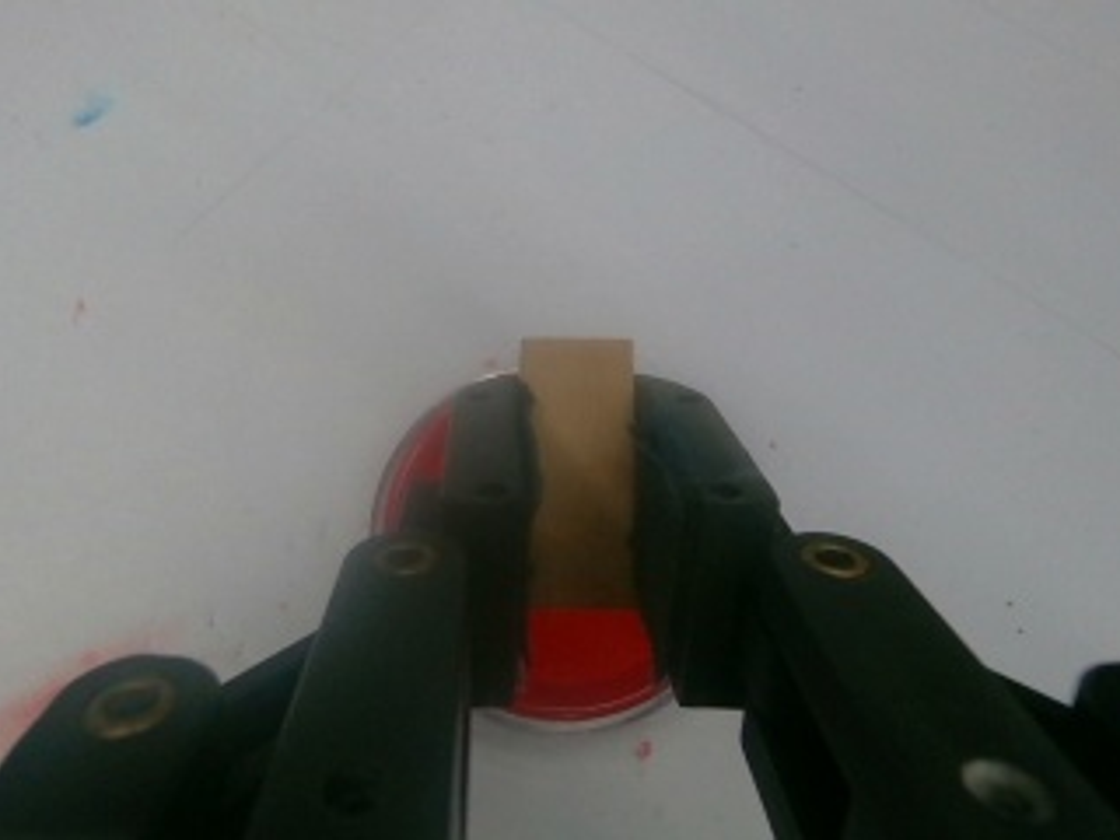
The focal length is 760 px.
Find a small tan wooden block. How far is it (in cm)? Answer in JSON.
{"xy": [572, 369], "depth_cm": 10.5}
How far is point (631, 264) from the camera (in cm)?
20.5
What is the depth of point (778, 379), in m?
0.197
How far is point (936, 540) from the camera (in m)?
0.186
